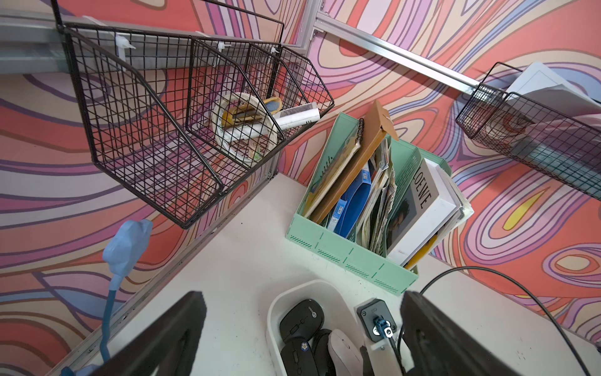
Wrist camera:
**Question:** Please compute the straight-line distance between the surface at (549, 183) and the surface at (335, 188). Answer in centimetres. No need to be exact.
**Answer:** It's about 57 centimetres.

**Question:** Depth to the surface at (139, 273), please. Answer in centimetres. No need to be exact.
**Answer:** Its depth is about 40 centimetres.

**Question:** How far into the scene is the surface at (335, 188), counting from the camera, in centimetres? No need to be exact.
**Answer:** The surface at (335, 188) sits about 49 centimetres away.

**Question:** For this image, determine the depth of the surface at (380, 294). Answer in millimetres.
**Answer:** Depth: 525 millimetres.

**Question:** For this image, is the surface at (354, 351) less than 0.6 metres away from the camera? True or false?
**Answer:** true

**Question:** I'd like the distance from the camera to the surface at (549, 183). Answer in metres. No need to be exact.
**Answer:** Close to 0.55 metres.

